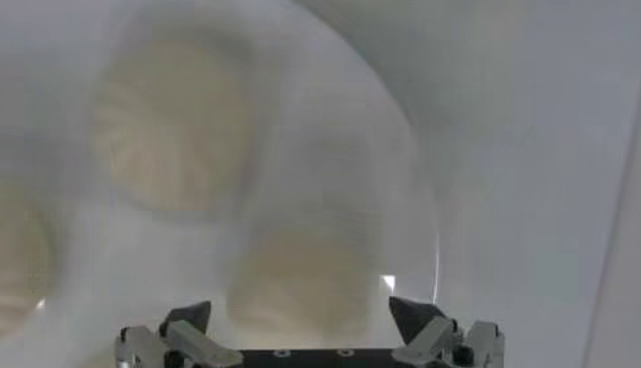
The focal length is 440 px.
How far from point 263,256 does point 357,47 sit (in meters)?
0.133

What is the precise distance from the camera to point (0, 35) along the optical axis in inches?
7.43

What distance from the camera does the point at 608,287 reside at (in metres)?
0.331

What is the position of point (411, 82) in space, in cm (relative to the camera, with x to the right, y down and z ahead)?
(5.4, -6.1, 27.4)

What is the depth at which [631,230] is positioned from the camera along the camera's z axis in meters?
0.333

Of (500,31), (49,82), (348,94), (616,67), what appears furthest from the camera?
(616,67)

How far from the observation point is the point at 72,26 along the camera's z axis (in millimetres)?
199

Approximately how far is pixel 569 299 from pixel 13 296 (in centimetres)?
35.0

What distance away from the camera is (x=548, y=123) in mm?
308

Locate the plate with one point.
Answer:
[13,115]

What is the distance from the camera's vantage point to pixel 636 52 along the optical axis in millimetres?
329

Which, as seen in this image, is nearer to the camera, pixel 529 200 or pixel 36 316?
pixel 36 316

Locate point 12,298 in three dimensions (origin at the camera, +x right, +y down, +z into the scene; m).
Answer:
(-0.152, 0.056, 0.201)

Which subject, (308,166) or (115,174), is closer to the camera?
(115,174)

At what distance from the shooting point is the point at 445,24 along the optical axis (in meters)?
0.281

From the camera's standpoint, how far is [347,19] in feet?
0.852

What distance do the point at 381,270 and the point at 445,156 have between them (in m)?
0.083

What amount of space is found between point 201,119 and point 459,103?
0.160 m
